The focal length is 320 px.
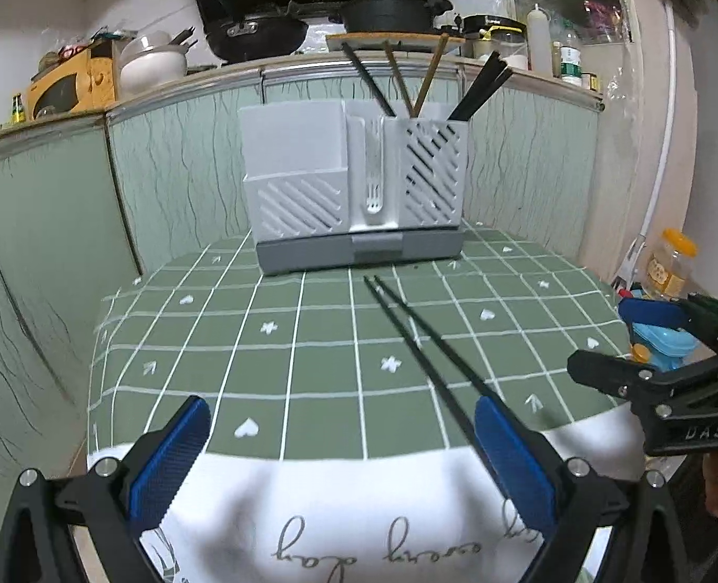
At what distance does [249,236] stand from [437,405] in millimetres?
370

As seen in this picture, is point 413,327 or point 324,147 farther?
point 324,147

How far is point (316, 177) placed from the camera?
1.000 feet

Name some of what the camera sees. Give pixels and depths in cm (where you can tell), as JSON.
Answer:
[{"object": "yellow-lidded jar", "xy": [672, 267]}, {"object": "green checked tablecloth", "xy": [235, 341], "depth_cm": 25.1}, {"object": "white utensil holder", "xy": [356, 188], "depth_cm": 32.4}]

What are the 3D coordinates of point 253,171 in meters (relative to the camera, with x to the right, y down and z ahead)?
(-0.108, -0.126, 0.307)

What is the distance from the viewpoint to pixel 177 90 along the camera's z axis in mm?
570

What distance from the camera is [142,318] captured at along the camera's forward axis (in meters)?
0.28

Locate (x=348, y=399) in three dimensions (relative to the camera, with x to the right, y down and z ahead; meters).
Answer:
(-0.007, 0.070, 0.202)

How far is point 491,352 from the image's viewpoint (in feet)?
0.77

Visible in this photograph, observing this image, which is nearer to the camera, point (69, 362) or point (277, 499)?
point (277, 499)

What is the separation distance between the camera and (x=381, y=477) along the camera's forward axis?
0.504ft

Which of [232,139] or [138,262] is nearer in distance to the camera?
[232,139]

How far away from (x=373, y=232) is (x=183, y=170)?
0.60 metres

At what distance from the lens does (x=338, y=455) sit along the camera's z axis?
0.17 m

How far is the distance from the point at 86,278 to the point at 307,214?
65.0cm

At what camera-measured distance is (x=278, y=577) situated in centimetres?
9.8

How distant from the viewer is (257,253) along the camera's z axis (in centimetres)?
32.4

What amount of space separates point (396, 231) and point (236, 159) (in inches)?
20.65
